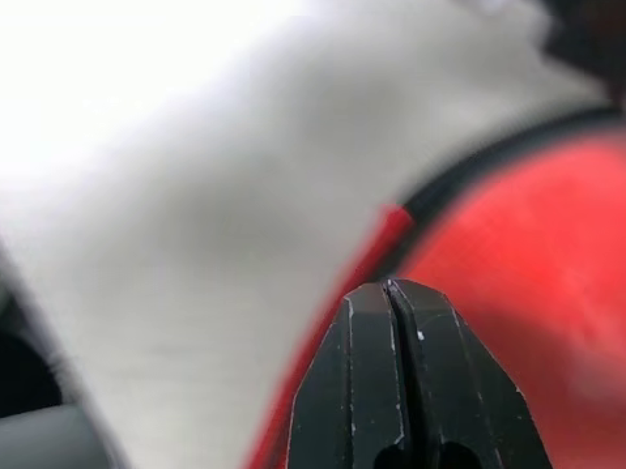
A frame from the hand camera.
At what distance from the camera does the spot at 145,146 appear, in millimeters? about 193 millimeters
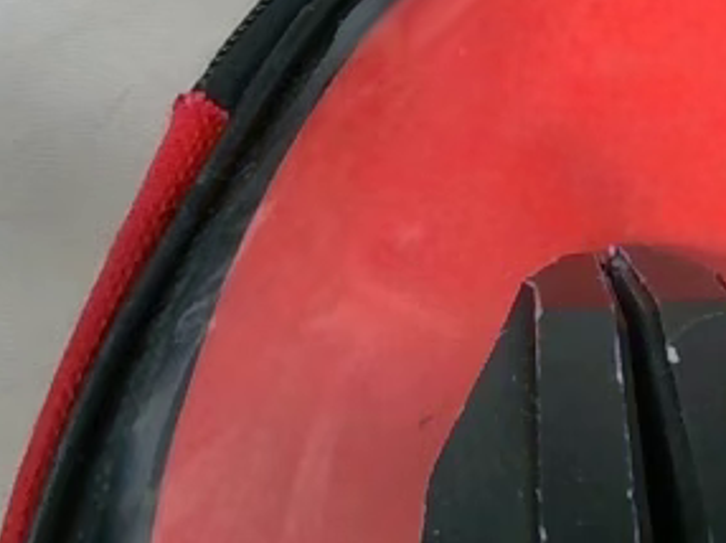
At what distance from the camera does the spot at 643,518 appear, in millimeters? about 64 millimeters
